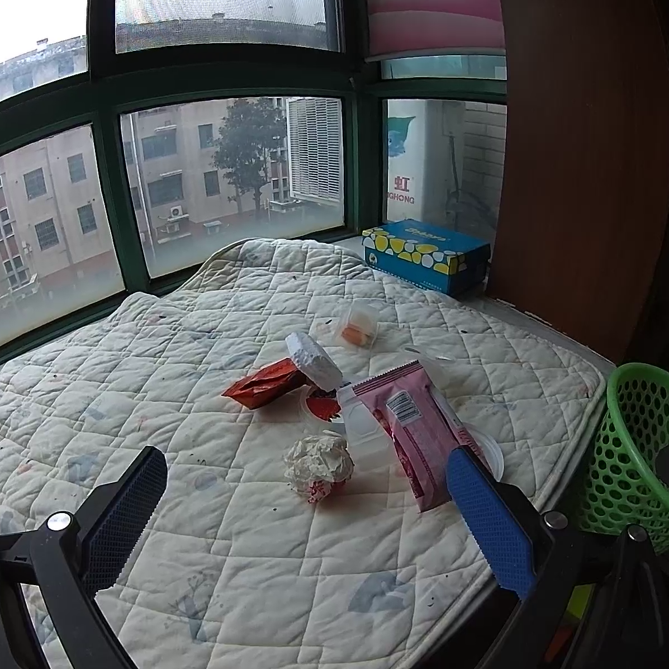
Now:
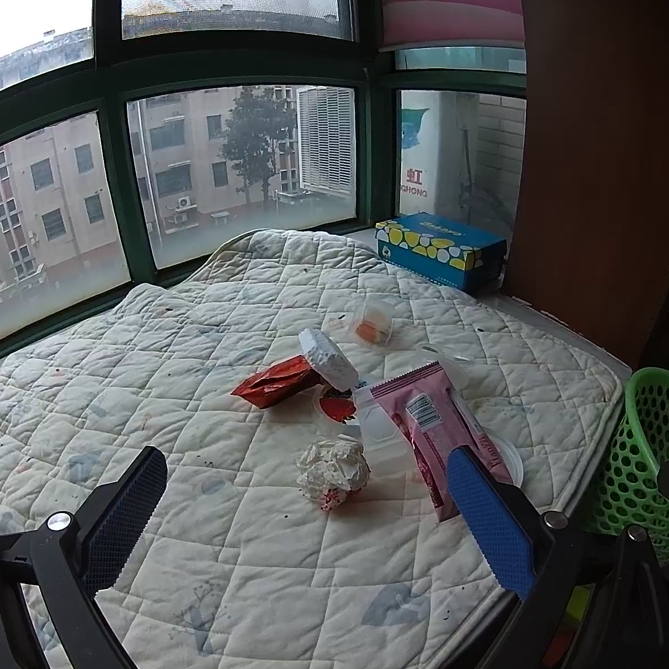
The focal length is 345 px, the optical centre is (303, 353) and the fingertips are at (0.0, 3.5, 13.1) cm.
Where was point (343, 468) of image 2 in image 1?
[328, 461]
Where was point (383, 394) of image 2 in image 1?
[364, 392]
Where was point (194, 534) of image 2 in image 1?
[188, 527]
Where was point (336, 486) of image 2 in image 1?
[321, 478]
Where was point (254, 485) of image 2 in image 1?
[244, 481]
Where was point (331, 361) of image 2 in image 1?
[316, 362]
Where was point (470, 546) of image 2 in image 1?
[453, 536]
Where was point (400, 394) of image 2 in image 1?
[381, 392]
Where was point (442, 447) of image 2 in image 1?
[421, 440]
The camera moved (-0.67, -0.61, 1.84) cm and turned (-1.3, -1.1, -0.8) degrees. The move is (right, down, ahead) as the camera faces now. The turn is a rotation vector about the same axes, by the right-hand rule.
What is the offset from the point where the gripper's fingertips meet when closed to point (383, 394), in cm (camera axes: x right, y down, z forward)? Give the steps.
In image 1: (364, 392)
Lens distortion: small
Without the rotation = (364, 392) rotated by (1.3, 1.1, 0.8) degrees = (370, 385)
Disparity in x = 370 - 383 = -13 px
Pixels from centre = 370 - 303 = 67 px
Depth = (focal length * move right - pixels from centre * move ahead) / disparity = (345 * (-0.67) - 67 * 1.84) / (-13) = (-231.15 - 123.28) / (-13) = -354.43 / (-13) = 27.3 cm
Right of the camera: about 6.4 cm
Down from the camera: about 3.4 cm
Offset = (right, down, depth) - fingertips = (6.4, 3.4, 27.3) - (0.0, 3.5, 13.1) = (6.4, -0.1, 14.2) cm
Between the fingers? no
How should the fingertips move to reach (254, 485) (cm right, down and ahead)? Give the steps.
In image 1: (244, 481)
Lens distortion: small
Without the rotation = (244, 481) rotated by (1.3, 1.1, 0.8) degrees = (250, 471)
Disparity in y = 471 - 485 = -14 px
Pixels from centre = 471 - 353 = 118 px
Depth = (focal length * move down - pixels from centre * move ahead) / disparity = (345 * (-0.61) - 118 * 1.84) / (-14) = (-210.45 - 217.12) / (-14) = -427.57 / (-14) = 30.5 cm
Right of the camera: about -4.6 cm
Down from the camera: about 12.5 cm
Offset = (right, down, depth) - fingertips = (-4.6, 12.5, 30.5) - (0.0, 3.5, 13.1) = (-4.6, 9.0, 17.4) cm
Between the fingers? no
